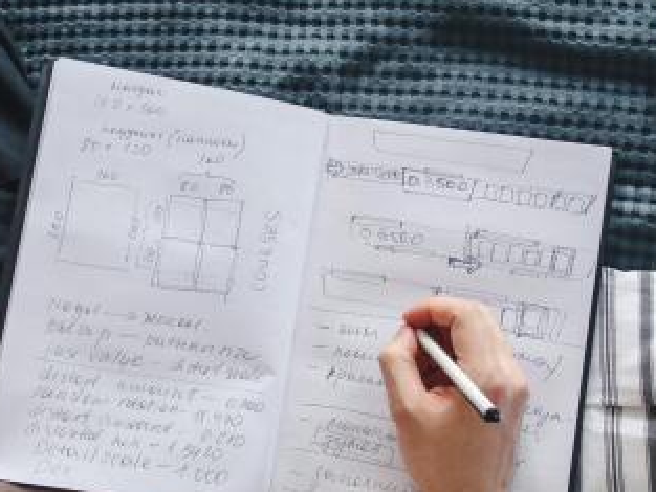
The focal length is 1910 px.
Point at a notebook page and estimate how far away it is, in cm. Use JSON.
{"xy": [154, 292], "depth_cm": 133.4}
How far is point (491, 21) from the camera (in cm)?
135.8
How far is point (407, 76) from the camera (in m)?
1.364
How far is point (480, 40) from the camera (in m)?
1.365
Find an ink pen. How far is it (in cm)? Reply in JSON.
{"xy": [457, 377], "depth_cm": 123.6}
